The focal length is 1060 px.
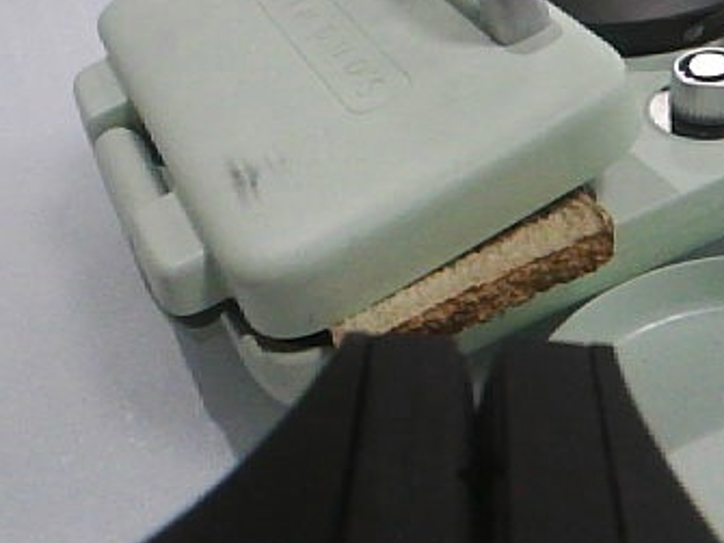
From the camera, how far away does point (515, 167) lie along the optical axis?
1.195 ft

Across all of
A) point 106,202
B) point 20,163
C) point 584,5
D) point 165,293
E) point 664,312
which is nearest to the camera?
point 165,293

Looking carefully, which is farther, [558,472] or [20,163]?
[20,163]

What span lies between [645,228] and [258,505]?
1.116 ft

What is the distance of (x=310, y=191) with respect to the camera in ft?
1.228

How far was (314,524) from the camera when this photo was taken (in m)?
0.083

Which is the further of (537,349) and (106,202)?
(106,202)

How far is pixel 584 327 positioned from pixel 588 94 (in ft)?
0.313

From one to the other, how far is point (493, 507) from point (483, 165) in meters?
0.279

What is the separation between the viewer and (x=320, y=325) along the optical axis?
0.369 meters

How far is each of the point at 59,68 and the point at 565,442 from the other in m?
0.665

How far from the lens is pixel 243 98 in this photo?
42.9 cm

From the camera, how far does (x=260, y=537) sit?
0.081 m

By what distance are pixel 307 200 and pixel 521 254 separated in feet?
0.254

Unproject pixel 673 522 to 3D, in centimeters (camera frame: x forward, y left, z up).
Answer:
(8.5, -2.5, -2.0)

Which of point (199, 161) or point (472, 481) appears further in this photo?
point (199, 161)

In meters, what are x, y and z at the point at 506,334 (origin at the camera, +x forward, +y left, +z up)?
(0.414, -0.057, -0.025)

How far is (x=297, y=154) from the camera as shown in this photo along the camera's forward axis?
39.1cm

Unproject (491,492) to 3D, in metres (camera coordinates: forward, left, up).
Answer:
(0.092, -0.011, -0.019)

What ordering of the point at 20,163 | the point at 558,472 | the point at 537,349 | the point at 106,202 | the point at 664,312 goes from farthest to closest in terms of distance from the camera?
the point at 20,163 → the point at 106,202 → the point at 664,312 → the point at 537,349 → the point at 558,472

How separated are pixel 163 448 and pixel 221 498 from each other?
1.184ft

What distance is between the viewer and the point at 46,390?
477 mm

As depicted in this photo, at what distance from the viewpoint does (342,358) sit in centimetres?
11.1
